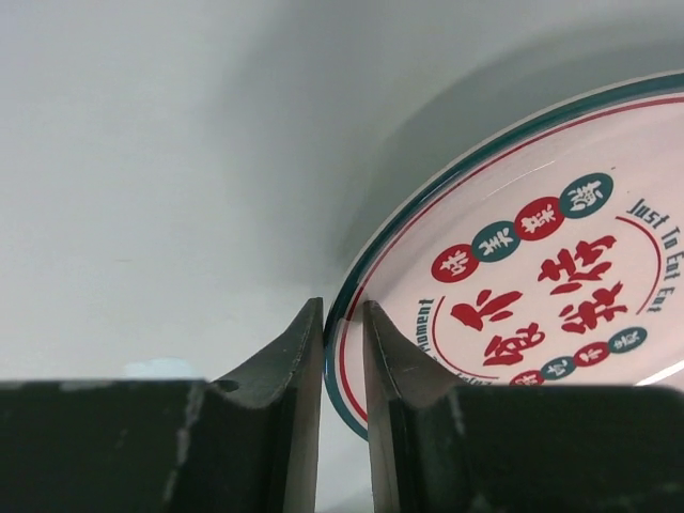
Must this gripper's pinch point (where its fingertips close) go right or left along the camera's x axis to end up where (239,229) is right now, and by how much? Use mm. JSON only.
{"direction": "left", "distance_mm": 32}

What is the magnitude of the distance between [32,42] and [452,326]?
151 mm

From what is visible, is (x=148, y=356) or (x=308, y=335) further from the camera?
(x=148, y=356)

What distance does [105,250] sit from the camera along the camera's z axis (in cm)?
13.8

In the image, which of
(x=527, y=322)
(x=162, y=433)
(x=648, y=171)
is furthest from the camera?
(x=527, y=322)

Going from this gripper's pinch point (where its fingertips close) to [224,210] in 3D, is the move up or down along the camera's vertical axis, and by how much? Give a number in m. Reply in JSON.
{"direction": "up", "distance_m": 0.031}

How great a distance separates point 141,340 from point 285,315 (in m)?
0.058

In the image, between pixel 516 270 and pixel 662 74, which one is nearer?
pixel 662 74

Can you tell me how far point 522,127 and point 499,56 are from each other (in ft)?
0.070

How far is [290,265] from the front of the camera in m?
0.150

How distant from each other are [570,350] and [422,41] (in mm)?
139

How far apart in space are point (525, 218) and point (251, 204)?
0.088 meters

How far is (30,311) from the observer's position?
6.02 inches

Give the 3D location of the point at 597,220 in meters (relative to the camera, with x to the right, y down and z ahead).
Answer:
(0.086, -0.011, 0.140)

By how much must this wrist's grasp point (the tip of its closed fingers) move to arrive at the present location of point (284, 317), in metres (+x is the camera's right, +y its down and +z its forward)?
(-0.021, 0.008, 0.015)

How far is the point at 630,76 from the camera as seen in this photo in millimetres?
119

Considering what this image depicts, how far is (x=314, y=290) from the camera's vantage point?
0.518 feet

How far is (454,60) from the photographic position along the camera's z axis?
4.41 inches

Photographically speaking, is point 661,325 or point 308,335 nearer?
point 308,335

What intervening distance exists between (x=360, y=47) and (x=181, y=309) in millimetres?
110

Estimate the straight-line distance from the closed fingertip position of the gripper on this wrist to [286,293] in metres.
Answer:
0.021

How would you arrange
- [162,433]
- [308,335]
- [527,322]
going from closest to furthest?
[162,433], [308,335], [527,322]

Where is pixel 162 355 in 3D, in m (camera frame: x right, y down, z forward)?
(-0.074, 0.042, 0.173)

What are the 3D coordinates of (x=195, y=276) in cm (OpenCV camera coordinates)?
(-5.2, 0.8, 14.9)

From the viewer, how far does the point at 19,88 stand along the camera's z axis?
10.6 cm

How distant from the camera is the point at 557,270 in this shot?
15.1cm

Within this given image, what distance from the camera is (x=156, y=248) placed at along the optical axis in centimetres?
14.0
